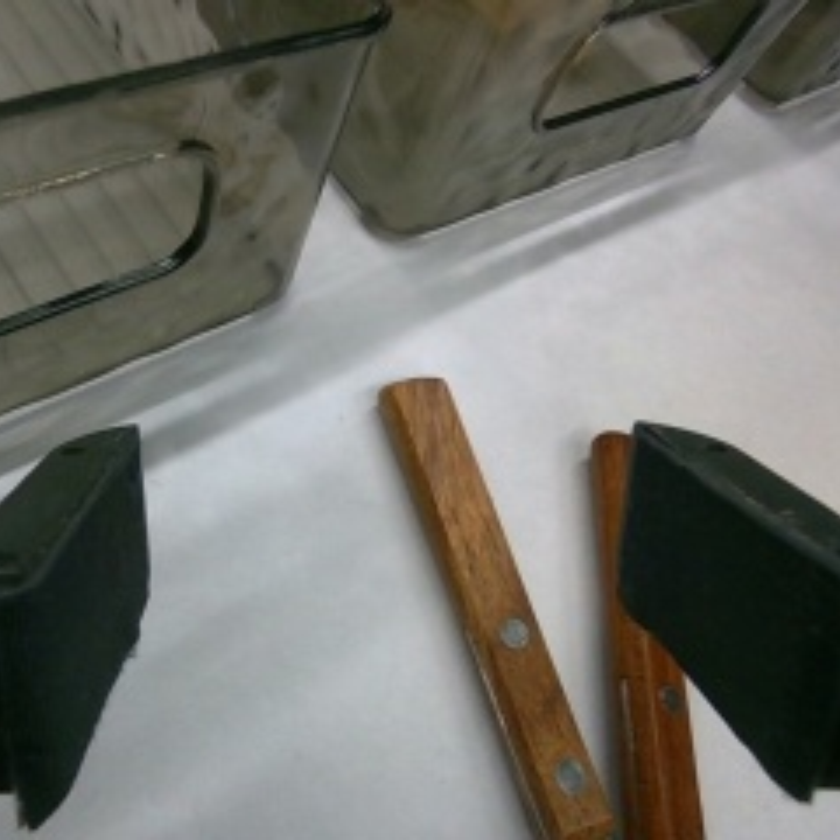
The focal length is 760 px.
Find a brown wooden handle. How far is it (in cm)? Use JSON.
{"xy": [558, 785], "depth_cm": 13.5}
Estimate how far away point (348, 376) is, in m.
0.18
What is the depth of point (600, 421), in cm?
19.3
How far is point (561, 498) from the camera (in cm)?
17.9
